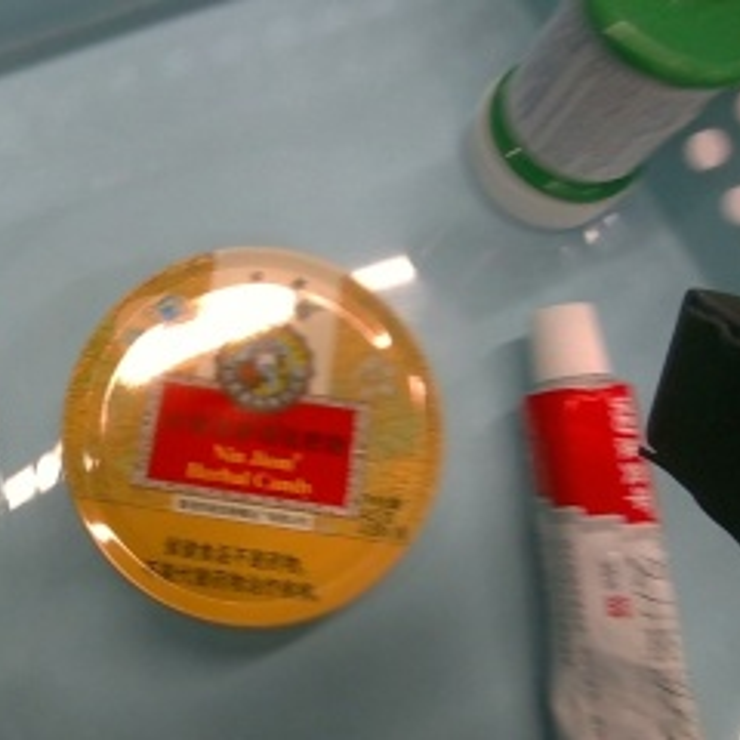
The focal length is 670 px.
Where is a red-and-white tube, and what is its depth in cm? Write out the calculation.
Location: (599, 522)
Edges: (537, 538), (655, 516)
Size in the image = √((655 - 537)² + (538 - 516)²) = 120 px
True size ≈ 2.2 cm
Depth = focal length · true size / size in the image = 670 · 2.2 / 120 = 12.3 cm
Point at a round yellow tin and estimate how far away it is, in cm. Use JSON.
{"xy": [254, 430], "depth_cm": 12.2}
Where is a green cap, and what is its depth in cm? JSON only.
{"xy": [701, 29], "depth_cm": 11.5}
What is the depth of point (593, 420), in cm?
13.1
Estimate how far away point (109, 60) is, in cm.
17.0
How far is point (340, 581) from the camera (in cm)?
11.6
